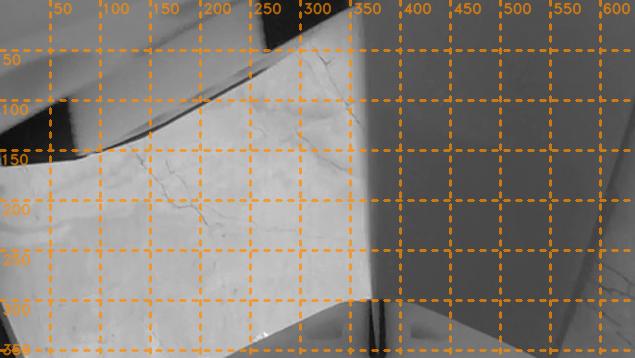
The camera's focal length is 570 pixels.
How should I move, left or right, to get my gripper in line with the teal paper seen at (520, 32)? Right.
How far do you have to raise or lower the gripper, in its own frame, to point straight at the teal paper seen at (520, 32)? 4.0cm up.
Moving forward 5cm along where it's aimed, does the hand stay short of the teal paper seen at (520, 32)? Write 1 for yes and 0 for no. 0
